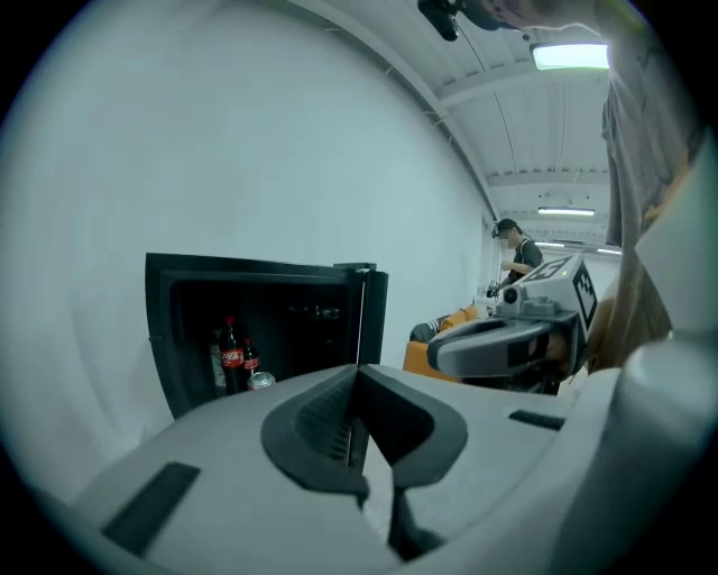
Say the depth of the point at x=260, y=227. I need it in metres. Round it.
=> Approximately 0.56m.
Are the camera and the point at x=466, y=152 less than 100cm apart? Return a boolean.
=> False
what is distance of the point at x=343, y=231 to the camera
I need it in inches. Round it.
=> Approximately 32in.
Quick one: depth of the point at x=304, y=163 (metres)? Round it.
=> Approximately 0.64m.
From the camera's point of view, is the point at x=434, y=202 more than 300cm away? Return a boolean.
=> False
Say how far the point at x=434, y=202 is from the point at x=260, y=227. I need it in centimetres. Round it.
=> Approximately 150cm.
